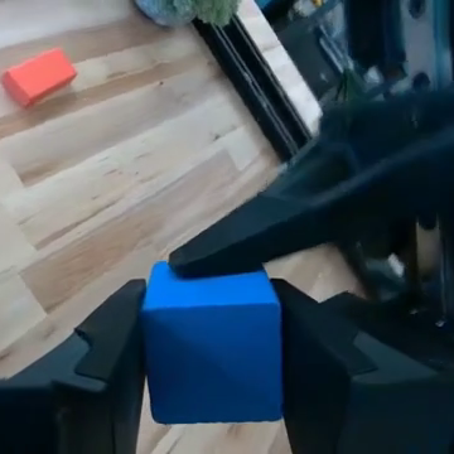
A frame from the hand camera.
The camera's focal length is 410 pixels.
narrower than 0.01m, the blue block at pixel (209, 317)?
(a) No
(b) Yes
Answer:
a
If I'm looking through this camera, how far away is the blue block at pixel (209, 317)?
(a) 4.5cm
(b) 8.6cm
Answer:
b
